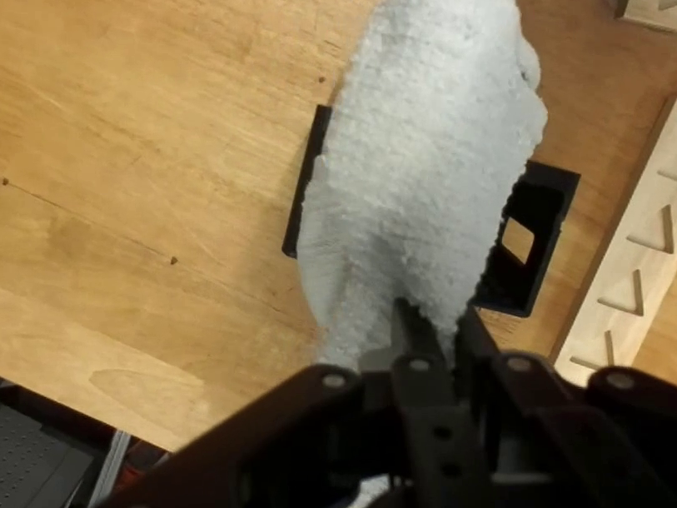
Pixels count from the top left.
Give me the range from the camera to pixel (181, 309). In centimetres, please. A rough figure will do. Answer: 46cm
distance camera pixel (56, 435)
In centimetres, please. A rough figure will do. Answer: 126cm
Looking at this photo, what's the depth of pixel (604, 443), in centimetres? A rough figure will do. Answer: 10cm
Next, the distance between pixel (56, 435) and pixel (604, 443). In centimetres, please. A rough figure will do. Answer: 137cm
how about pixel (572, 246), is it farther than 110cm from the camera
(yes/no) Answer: no
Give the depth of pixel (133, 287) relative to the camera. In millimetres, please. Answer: 455mm
